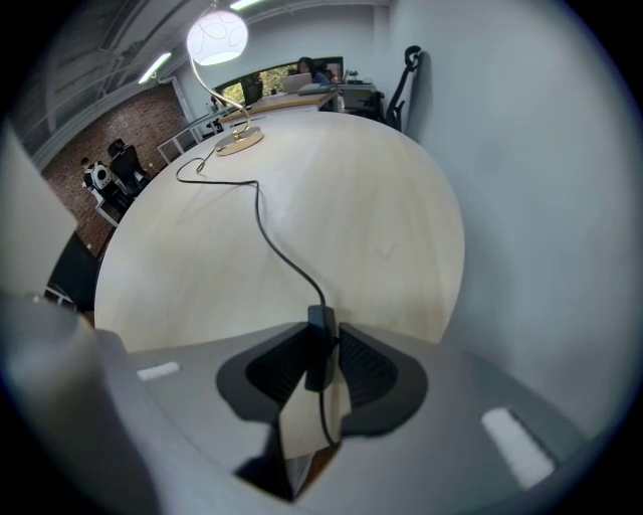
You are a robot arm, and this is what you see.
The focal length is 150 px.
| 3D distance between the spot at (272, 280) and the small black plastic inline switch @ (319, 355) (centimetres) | 8.1 |
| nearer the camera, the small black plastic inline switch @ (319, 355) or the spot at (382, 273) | small black plastic inline switch @ (319, 355) |
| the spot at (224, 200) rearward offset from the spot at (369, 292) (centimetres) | 9.1 |
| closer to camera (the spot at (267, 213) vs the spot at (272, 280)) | spot at (272, 280) |
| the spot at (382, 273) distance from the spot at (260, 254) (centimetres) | 12.7 |
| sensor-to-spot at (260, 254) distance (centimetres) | 15.9 |
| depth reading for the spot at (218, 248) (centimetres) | 16.9 |
